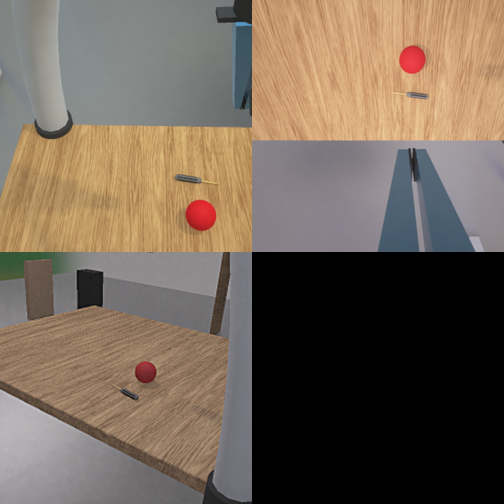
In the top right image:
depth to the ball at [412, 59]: 33.1 cm
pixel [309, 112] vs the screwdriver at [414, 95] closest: the screwdriver at [414, 95]
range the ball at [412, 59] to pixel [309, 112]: 32.2 cm
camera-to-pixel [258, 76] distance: 46.0 cm
